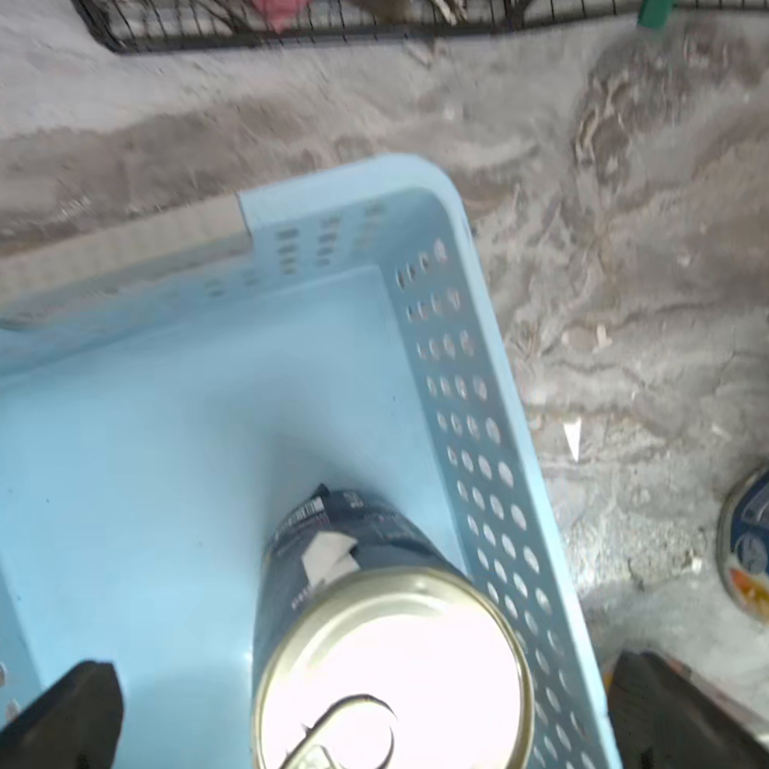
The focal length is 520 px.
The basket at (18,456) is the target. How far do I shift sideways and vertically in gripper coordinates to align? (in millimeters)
left 143 millimeters, then down 37 millimeters

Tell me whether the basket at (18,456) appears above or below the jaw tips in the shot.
above

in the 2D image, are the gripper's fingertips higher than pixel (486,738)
yes

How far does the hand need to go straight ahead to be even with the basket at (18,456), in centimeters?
11.7 centimeters

